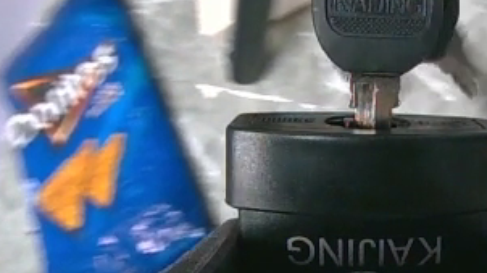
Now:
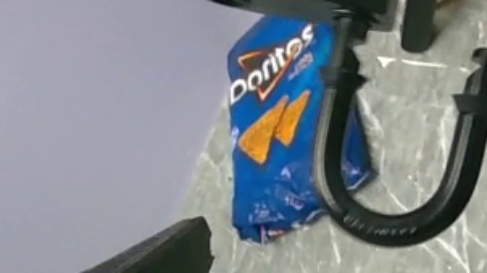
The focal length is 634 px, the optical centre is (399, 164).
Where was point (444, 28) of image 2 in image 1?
[277, 53]
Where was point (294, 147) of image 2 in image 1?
[116, 208]
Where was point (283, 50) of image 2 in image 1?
[76, 77]
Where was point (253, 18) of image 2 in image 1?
[27, 24]
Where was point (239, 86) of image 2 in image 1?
[27, 123]
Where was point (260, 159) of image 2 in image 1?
[74, 223]
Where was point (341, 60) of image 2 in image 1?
moved
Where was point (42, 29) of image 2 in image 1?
out of view
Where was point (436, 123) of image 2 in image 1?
hidden
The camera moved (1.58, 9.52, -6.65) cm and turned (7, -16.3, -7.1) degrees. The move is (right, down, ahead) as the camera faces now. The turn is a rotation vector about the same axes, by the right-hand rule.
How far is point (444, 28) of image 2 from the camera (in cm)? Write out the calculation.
Same point in image 1: (277, 53)
Lens distortion: small
Without the rotation = (277, 53) rotated by (-7, 16.3, 7.1) degrees = (469, 130)
Shift in y = 130 − 28 = 102 px
Pixels from centre = 130 − 164 = -34 px
Depth = (focal length × move down − pixels from centre × move ahead) / shift = (634 × 9.52 − (-34) × (-6.65)) / 102 = (6035.68 − 226.1) / 102 = 5809.58 / 102 = 57.0 cm
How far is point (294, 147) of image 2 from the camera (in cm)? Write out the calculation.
Same point in image 1: (116, 208)
Lens distortion: small
Without the rotation = (116, 208) rotated by (-7, 16.3, 7.1) degrees = (303, 258)
Shift in y = 258 − 147 = 111 px
Pixels from centre = 258 − 164 = 94 px
Depth = (focal length × move down − pixels from centre × move ahead) / shift = (634 × 9.52 − 94 × (-6.65)) / 111 = (6035.68 − (-625.1)) / 111 = 6660.78 / 111 = 60.0 cm
